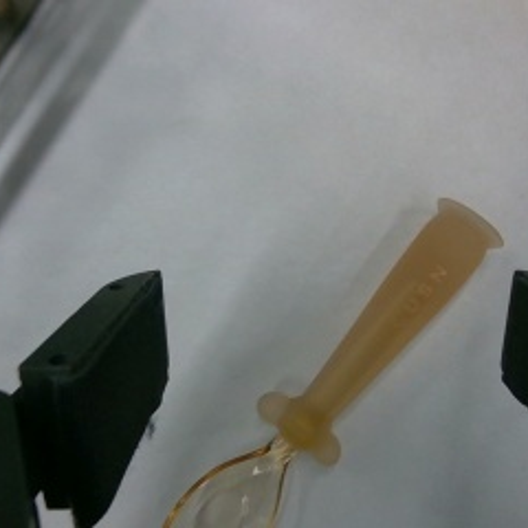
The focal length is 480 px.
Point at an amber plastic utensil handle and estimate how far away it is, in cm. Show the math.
Position in the image: (432, 271)
Opposite edges: (288, 442), (467, 208)
Span in the image = √((467 − 288)² + (442 − 208)²) = 295 px
True span ≈ 8.7 cm
Depth = focal length × true span / span in the image = 480 × 8.7 / 295 = 14.2 cm
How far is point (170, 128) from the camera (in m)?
0.142
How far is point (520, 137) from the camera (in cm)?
14.2
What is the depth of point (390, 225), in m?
0.141
